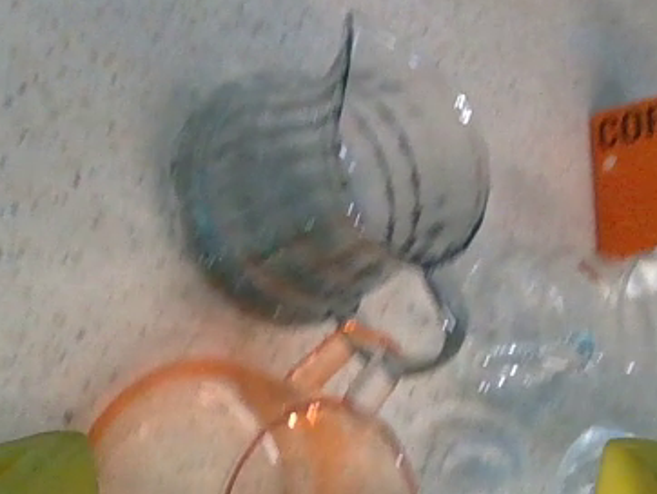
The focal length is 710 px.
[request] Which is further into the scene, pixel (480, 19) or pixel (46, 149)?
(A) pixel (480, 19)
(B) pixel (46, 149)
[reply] A
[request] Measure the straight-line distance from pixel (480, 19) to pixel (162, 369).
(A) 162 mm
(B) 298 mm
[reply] B
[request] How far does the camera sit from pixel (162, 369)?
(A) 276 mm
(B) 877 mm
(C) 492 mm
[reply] A
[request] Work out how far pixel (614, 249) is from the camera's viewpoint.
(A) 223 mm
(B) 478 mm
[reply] B
